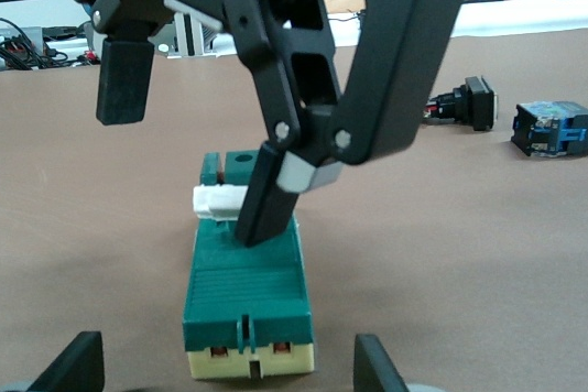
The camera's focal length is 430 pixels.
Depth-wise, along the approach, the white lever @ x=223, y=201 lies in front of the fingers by 6 mm.
